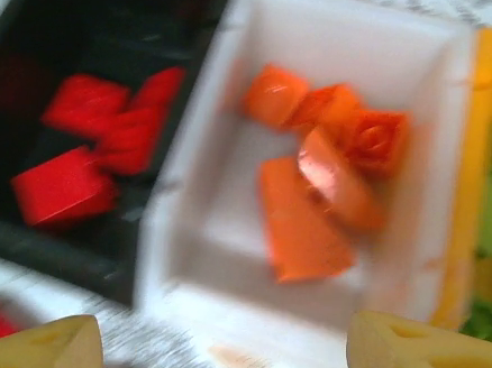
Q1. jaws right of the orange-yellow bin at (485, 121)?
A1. Nope

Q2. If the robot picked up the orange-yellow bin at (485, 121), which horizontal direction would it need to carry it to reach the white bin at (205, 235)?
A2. Left

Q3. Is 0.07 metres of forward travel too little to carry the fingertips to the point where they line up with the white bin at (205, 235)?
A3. Yep

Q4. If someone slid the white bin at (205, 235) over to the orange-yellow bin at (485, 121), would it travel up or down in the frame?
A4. Up

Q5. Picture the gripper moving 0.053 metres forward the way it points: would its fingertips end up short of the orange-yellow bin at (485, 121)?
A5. Yep

